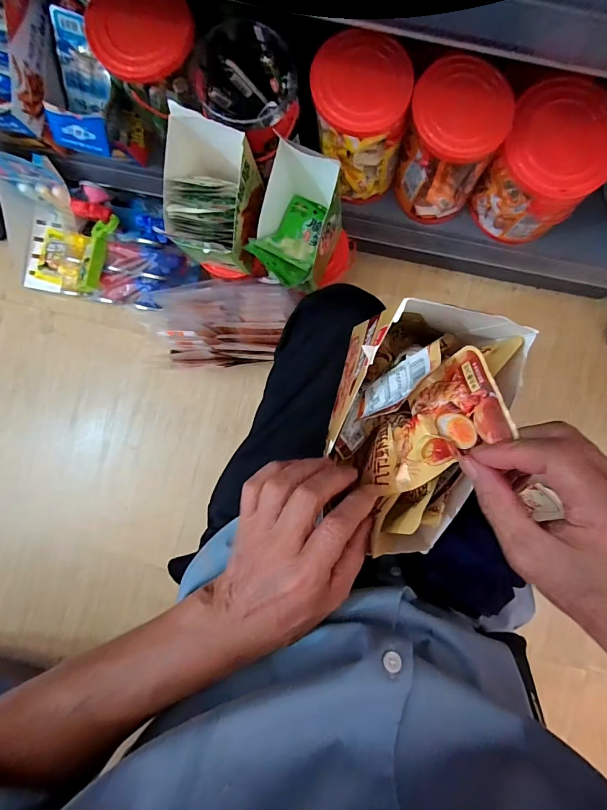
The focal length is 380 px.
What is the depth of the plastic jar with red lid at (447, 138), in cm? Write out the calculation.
Endpoints: (470, 55), (436, 223)
Actual size: about 26.1 cm
Apparent size = sqrt((470 - 436)^2 + (223 - 55)^2) = 171 px
Depth = focal length * actual size / apparent size = 380 * 26.1 / 171 = 58.0 cm
